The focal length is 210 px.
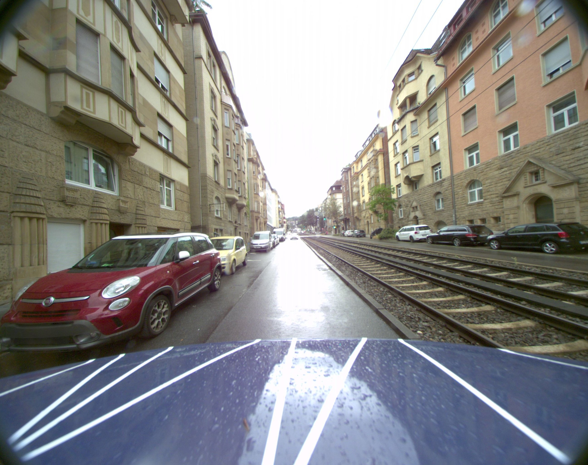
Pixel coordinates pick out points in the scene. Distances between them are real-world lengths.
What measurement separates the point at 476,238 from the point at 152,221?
19095 mm

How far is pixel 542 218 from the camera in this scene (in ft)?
46.1

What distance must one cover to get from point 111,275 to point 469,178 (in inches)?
985

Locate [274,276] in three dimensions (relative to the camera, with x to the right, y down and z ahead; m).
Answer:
(-0.80, 1.64, 8.18)

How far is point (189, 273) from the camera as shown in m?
4.28

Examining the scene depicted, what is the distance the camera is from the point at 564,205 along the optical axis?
12205 mm

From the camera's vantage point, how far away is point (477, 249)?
1321 centimetres

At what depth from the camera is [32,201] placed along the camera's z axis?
17.4 ft

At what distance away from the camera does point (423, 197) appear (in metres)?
25.7

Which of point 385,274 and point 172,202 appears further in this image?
point 172,202

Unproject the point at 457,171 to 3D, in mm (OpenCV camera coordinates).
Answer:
(15878, -6164, 20185)

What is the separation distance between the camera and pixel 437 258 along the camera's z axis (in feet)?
33.0

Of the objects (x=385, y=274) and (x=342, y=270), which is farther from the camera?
(x=342, y=270)

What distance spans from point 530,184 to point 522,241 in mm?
6666

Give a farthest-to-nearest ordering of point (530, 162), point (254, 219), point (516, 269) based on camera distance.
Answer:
point (254, 219) > point (530, 162) > point (516, 269)

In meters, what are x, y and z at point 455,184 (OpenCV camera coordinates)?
(15.88, -4.91, 20.42)

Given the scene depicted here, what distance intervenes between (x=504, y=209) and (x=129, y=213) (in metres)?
23.7

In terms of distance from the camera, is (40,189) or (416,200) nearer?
(40,189)

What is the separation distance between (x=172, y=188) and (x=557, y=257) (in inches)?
769

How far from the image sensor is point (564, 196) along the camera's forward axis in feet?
40.0

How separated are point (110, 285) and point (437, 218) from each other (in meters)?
27.8

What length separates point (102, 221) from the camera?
715cm

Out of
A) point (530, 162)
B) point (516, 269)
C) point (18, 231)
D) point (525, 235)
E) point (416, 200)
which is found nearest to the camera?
point (18, 231)
